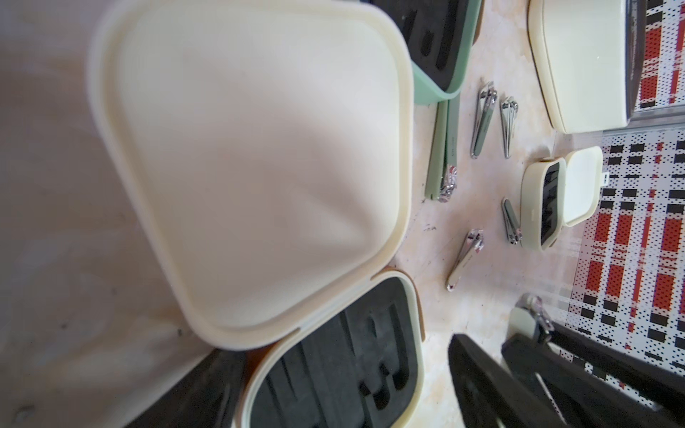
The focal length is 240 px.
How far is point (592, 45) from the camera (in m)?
0.232
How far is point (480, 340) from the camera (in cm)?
26.4
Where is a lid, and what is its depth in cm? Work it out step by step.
Location: (583, 161)
Edges: (581, 221), (585, 149)
Apparent size = √((585 - 581)² + (221 - 149)²) = 72 px
True size ≈ 11.0 cm
Distance from the camera = focal length · true size / apparent size = 240 · 11.0 / 72 = 36.7 cm
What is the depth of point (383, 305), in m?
0.137
